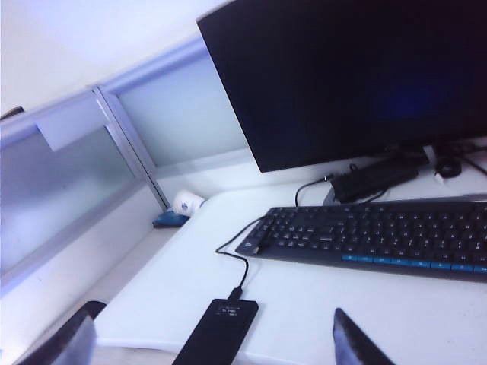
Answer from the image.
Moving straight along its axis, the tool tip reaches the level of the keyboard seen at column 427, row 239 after 294mm.
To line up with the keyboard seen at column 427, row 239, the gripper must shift right.
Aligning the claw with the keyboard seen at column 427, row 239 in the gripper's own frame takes 239mm to the right and 223mm down.
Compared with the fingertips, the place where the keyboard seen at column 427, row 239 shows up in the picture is higher.
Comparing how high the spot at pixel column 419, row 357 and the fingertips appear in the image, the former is lower.
